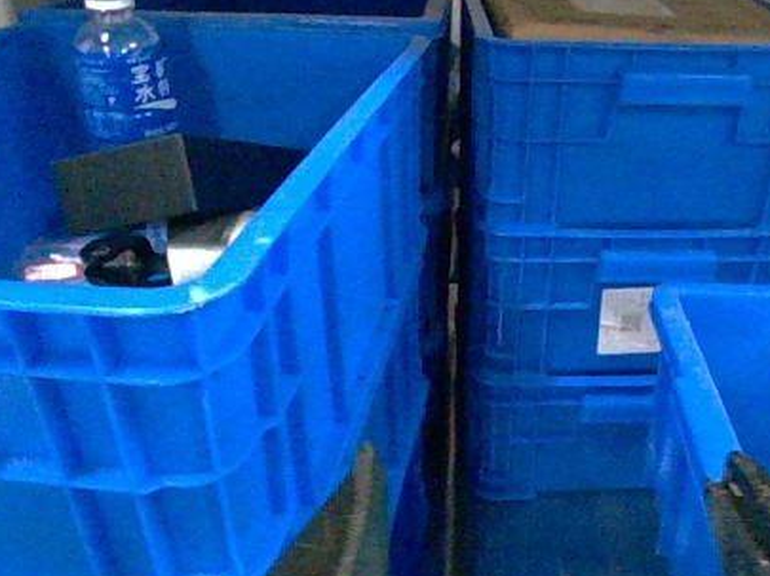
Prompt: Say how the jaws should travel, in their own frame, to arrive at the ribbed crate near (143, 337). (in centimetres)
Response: left 11.1 cm; down 5.6 cm; forward 12.6 cm

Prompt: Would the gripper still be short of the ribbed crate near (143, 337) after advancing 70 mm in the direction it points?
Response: yep

